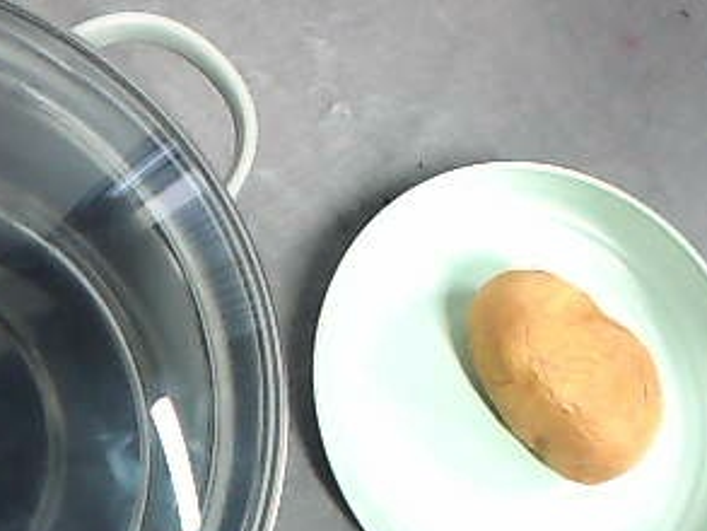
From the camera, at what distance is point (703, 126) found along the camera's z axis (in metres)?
0.563

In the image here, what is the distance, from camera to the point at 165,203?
32.4cm

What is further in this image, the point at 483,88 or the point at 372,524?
the point at 483,88

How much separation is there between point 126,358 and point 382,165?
167mm

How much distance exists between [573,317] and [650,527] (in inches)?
4.06

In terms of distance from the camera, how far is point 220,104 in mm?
477

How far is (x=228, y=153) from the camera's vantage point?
46.9cm

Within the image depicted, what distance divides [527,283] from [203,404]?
0.576 feet

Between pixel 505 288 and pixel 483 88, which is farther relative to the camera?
pixel 483 88

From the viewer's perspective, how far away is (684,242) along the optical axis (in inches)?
19.89

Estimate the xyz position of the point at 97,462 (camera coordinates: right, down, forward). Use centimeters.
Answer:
(-9.0, 6.9, 37.8)

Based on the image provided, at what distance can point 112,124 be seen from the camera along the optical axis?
12.69 inches

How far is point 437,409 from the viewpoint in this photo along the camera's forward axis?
0.467 metres

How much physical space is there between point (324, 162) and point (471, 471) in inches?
5.90

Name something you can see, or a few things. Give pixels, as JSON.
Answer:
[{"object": "glass lid", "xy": [73, 266]}]

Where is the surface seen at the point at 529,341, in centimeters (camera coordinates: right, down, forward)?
(7.0, 3.1, 44.1)

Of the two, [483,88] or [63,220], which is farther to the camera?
[483,88]

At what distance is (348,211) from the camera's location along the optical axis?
488 millimetres
